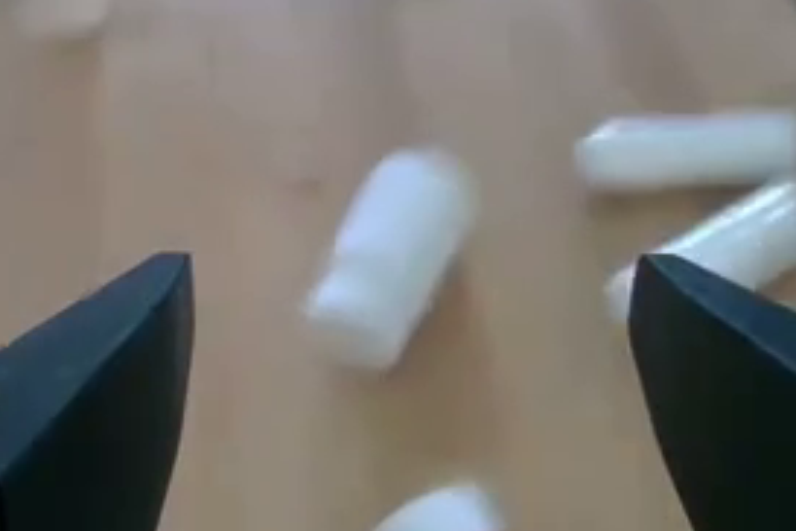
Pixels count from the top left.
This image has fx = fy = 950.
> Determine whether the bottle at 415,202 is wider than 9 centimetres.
nope
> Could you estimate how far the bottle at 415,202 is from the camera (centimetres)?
34.2 centimetres
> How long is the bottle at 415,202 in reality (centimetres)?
8.4 centimetres
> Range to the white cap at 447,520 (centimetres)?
27.1 centimetres
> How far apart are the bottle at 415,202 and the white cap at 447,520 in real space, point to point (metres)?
0.112 metres
